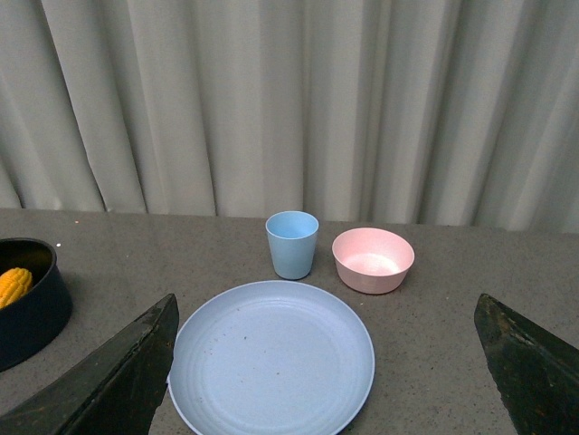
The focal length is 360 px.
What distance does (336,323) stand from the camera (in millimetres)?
447

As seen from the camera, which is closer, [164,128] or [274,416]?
[274,416]

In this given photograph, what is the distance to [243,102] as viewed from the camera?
593mm

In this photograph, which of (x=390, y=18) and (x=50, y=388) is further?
(x=390, y=18)

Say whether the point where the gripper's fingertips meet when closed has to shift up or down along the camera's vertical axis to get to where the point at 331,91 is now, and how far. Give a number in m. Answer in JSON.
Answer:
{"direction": "up", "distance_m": 0.237}

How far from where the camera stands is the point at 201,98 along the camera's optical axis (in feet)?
1.999

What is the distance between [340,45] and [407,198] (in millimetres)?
294

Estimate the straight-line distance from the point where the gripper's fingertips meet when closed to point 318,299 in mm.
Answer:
382

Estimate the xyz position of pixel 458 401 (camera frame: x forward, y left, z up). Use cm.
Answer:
(37.4, -17.6, -18.8)

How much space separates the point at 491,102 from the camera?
0.573 m

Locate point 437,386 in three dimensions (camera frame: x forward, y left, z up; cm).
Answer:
(38.9, -16.0, -17.9)

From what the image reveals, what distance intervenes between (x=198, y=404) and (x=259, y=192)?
400 mm

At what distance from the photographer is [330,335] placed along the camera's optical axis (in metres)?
0.439

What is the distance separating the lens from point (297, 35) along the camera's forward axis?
54.8 centimetres

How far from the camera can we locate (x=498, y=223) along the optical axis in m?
0.691

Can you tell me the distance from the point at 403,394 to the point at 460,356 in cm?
9.4

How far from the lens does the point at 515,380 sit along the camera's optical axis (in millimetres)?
84

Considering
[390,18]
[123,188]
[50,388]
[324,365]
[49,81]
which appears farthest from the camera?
[123,188]

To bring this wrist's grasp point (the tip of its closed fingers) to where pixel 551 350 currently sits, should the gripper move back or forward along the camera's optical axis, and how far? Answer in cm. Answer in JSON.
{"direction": "back", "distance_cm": 2.6}

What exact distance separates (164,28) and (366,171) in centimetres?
40.9

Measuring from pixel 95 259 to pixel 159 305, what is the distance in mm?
585

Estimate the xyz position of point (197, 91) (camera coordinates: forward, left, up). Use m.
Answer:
(0.595, 0.153, 0.215)

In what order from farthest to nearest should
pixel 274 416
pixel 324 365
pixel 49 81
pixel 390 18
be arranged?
pixel 49 81 > pixel 390 18 > pixel 324 365 > pixel 274 416

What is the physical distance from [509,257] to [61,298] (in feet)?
2.220

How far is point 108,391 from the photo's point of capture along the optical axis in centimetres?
6.8

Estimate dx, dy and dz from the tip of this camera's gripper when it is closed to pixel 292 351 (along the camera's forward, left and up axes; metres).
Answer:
(0.324, 0.005, -0.130)

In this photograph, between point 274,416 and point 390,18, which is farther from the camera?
point 390,18
